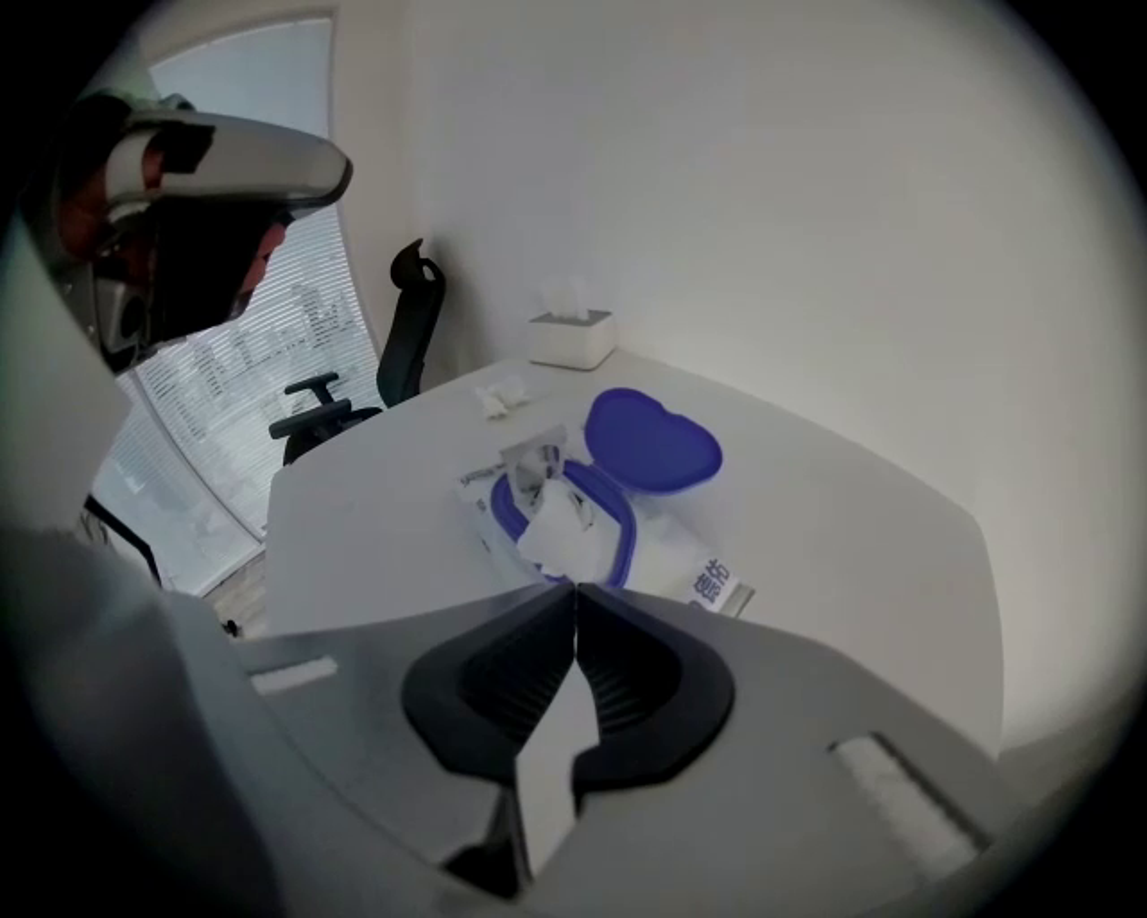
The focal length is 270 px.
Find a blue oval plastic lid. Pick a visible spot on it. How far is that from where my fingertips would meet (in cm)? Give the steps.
Where the fingertips would meet: pixel (563, 578), depth ~ 10.7 cm
Blue oval plastic lid: pixel (651, 450), depth ~ 18.8 cm
Ahead = object depth - fingertip depth = 18.8 - 10.7 = 8.1 cm
Right of the fingertips ~ 5.8 cm
Down from the fingertips ~ -5.4 cm
Distance = sqrt(ahead**2 + right**2 + down**2) = sqrt(8.1**2 + 5.8**2 + (-5.4)**2) = 11.3 cm
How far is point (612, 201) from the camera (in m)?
0.337
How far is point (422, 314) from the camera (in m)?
0.740
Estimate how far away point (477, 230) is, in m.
0.566
